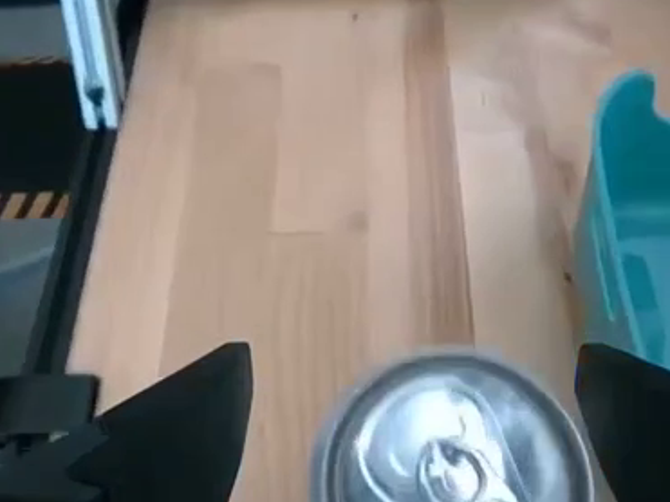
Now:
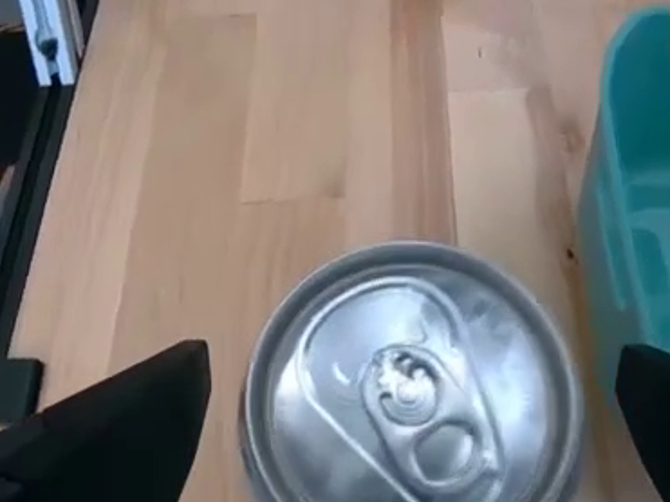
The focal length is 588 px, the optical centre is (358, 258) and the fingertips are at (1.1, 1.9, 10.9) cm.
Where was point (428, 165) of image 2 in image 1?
[440, 198]
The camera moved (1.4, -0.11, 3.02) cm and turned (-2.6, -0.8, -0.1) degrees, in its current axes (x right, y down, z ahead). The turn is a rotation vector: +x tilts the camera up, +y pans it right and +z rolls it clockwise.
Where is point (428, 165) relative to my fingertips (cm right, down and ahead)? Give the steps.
In image 1: (440, 198)
Lens distortion: small
Corrected for the turn = (440, 198) rotated by (2.6, 0.8, 0.1) degrees = (449, 171)
Parallax in x = 449 − 428 = 21 px
Pixels from centre = 449 − 358 = 91 px
Depth = (focal length × move right − pixels from centre × move ahead) / parallax = (588 × 1.4 − 91 × 3.02) / 21 = (823.2 − 274.82) / 21 = 548.38 / 21 = 26.1 cm
Right of the camera = (x − centre x) × depth / focal length = (428 − 358) × 26.1 / 588 = 3.1 cm
Down from the camera = (y − centre y) × depth / focal length = (165 − 258) × 26.1 / 588 = -4.1 cm
Offset = (right, down, depth) − fingertips = (3.1, -4.1, 26.1) − (1.1, 1.9, 10.9) = (2.0, -6.0, 15.2) cm
Is that point where the fingertips would close? no
